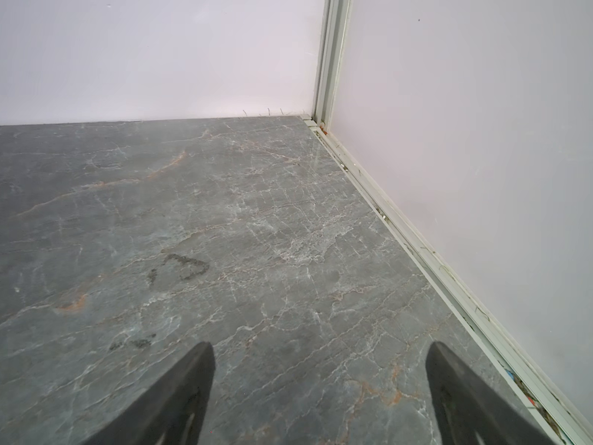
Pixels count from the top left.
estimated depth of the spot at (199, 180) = 335mm
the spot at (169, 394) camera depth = 83mm
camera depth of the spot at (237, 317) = 218mm
